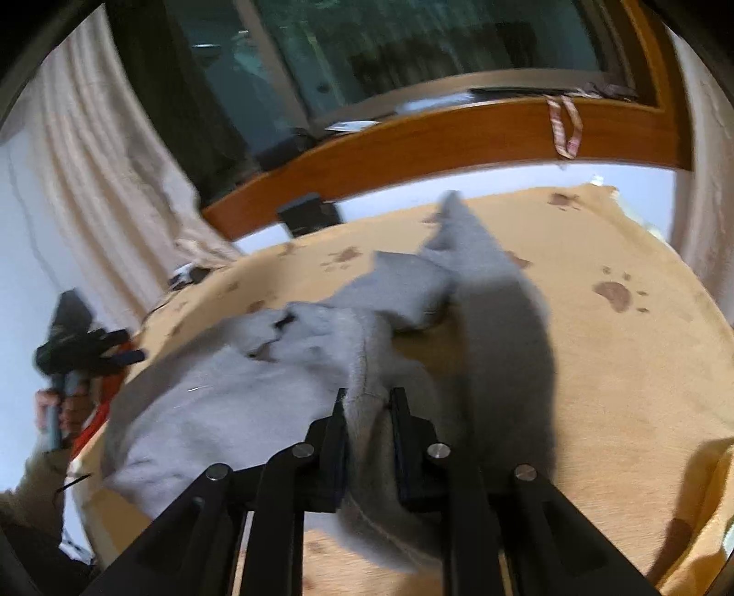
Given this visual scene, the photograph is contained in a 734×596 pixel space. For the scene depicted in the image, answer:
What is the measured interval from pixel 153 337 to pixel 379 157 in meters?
0.641

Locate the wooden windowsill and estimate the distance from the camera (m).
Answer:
[459, 138], 0.364 m

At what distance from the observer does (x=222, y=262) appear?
66.4 cm

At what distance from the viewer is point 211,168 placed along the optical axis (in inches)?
27.19

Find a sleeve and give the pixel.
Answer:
(464,239)

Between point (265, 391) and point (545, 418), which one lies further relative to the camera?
point (265, 391)

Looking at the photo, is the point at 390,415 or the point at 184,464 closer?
the point at 390,415

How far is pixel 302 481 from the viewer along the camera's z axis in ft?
0.226

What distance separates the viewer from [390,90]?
1.382 feet

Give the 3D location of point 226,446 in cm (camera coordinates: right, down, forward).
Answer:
(-8.9, 7.6, 14.7)

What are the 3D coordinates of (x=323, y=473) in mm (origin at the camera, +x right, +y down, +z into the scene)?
(-13, 42, 71)

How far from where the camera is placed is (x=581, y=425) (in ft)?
0.422

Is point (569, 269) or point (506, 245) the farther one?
point (506, 245)

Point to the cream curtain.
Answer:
(92, 184)

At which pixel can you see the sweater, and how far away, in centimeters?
(257, 394), 16.3 centimeters

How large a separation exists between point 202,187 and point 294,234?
40.9cm

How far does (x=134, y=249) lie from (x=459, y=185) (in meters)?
0.981

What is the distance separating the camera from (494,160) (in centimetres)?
37.4

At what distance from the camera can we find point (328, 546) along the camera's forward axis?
129 mm

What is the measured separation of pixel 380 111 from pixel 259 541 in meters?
0.604

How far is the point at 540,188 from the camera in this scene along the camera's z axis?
37.4cm
